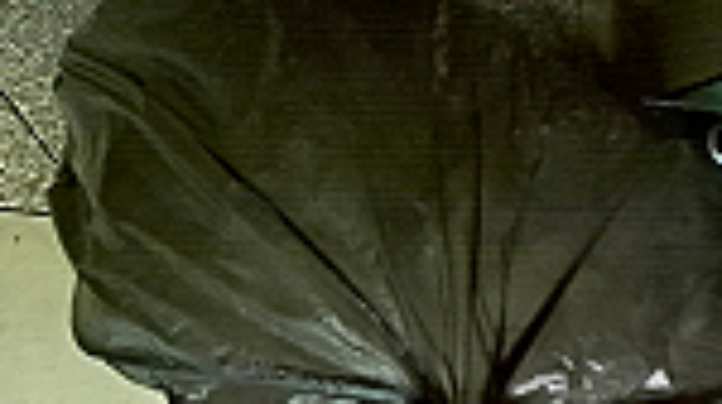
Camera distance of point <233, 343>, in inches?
Approx. 5.6 inches
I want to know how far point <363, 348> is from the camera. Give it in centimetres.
Approx. 12.8 centimetres
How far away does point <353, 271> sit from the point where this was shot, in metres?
Approx. 0.131 metres
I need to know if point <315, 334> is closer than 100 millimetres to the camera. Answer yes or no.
No
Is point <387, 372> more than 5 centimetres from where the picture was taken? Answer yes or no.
Yes
